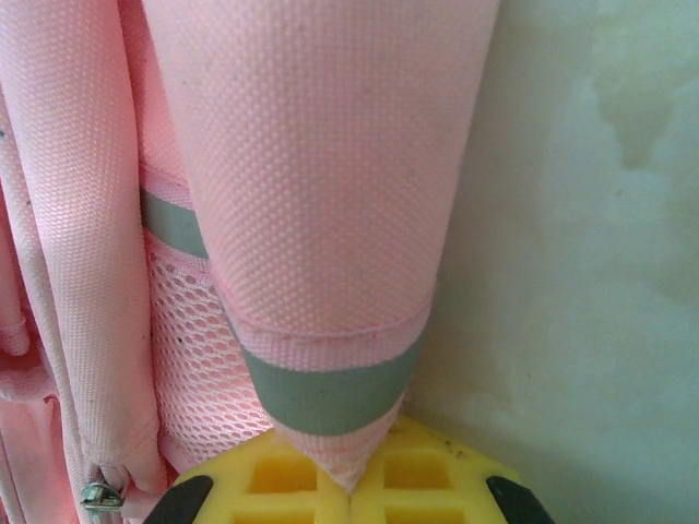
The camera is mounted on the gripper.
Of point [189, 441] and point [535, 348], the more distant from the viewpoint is point [189, 441].
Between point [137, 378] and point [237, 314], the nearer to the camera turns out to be point [237, 314].
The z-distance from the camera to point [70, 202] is 7.5 cm.
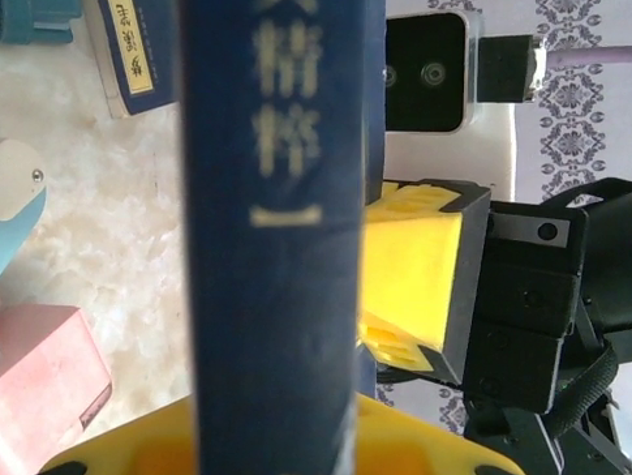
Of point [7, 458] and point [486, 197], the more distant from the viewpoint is point [7, 458].
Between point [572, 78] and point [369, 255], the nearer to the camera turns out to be point [369, 255].
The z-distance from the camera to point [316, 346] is 4.5 cm.
